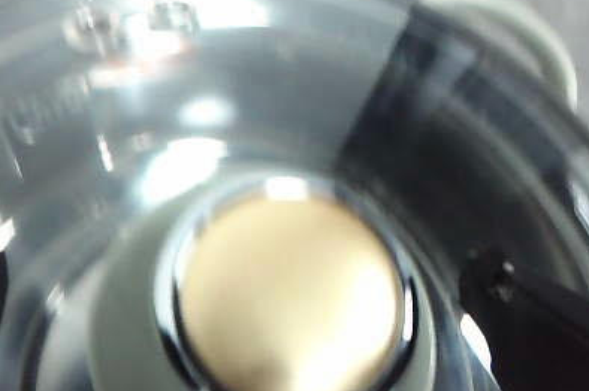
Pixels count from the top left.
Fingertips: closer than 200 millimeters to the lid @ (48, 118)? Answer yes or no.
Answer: yes
